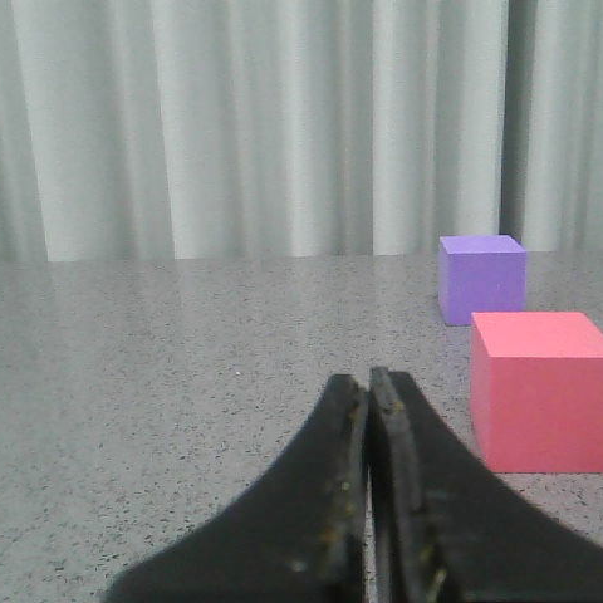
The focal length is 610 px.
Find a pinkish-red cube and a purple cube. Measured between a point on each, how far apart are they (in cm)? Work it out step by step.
Pinkish-red cube: pixel (545, 367), depth: about 28.1 cm
Purple cube: pixel (481, 269), depth: about 47.7 cm
Gap in the image plane: about 4.7 cm
Depth gap = 47.7 - 28.1 = 19.6 cm
Straight-line distance = sqrt(gap in the image plane^2 + depth gap^2) = sqrt(4.7^2 + 19.6^2) = 20.2 cm
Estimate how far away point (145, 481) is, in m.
0.297
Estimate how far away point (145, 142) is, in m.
0.713
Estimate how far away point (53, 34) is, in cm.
65.5
